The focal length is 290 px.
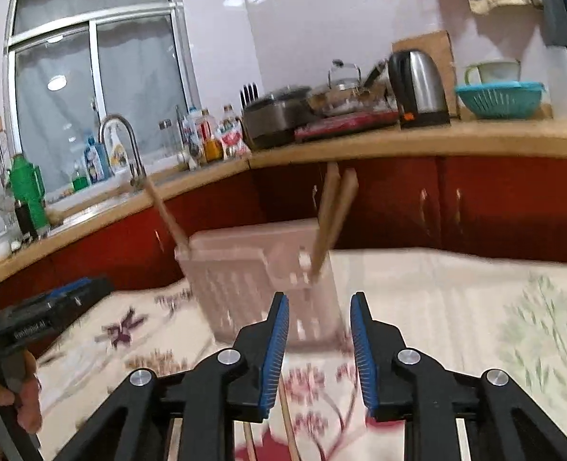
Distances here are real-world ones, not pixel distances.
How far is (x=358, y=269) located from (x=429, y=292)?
0.520ft

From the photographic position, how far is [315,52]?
1.292m

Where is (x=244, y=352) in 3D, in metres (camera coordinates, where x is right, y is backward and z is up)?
(-0.013, -0.085, -0.038)

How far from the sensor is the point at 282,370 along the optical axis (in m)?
0.319

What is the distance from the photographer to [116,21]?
118.8cm

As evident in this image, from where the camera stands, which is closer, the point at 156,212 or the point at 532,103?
the point at 532,103

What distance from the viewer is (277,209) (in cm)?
106.1

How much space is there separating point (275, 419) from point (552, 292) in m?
0.385

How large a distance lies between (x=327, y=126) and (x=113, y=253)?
789 millimetres

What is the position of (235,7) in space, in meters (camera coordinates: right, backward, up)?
(-0.362, -1.482, 1.431)

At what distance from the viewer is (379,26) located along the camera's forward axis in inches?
38.45

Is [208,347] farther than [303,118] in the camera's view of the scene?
No

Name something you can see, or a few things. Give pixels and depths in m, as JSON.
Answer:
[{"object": "holder", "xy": [263, 289], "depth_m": 0.310}, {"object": "table", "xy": [534, 350], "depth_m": 0.207}]

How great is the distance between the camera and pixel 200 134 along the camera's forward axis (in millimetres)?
1364

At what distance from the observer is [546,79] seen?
57.3cm

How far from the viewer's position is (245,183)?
1088 millimetres

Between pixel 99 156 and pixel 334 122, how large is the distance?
110.4cm
